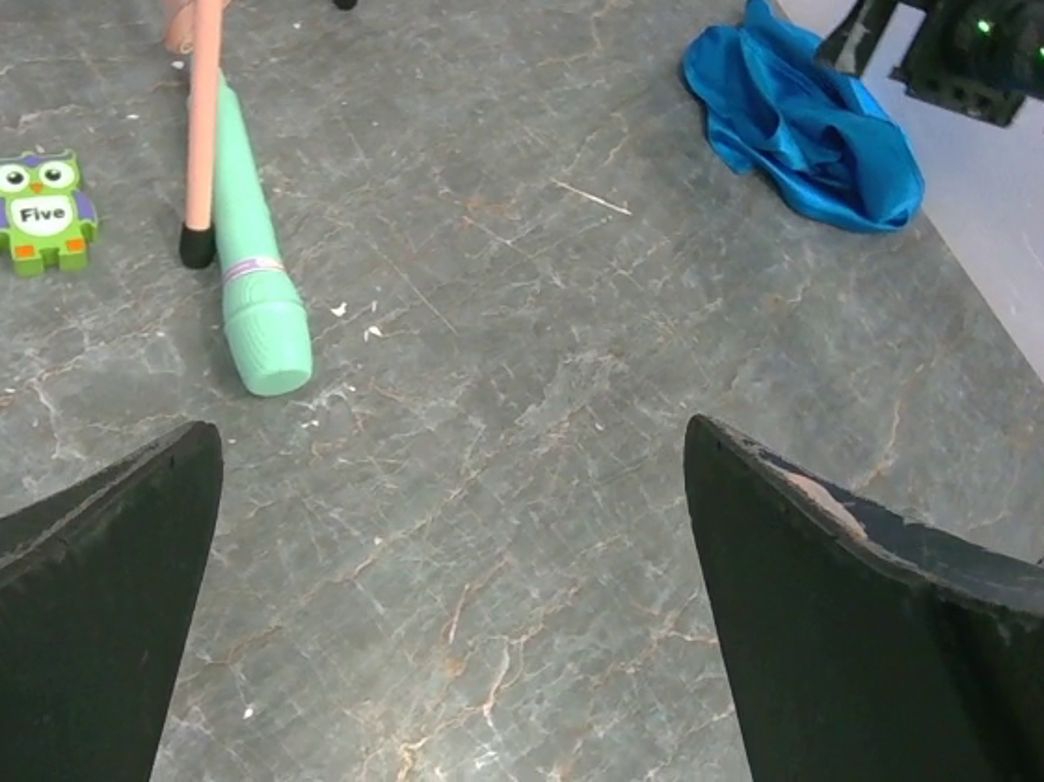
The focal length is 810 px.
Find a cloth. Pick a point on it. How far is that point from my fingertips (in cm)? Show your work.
Where the fingertips would meet: at (448, 438), depth ≈ 14.9 cm
Cloth: at (799, 125), depth ≈ 68.5 cm
Ahead = object depth - fingertip depth = 68.5 - 14.9 = 53.6 cm
Right of the fingertips ≈ 29.3 cm
Down from the fingertips ≈ -20.0 cm
Distance = sqrt(ahead^2 + right^2 + down^2) = sqrt(53.6^2 + 29.3^2 + (-20.0)^2) = 64.3 cm
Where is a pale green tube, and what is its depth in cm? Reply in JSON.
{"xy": [263, 308], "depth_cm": 43.0}
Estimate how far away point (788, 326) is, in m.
0.633
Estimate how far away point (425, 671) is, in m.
0.420
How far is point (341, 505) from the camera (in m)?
0.443
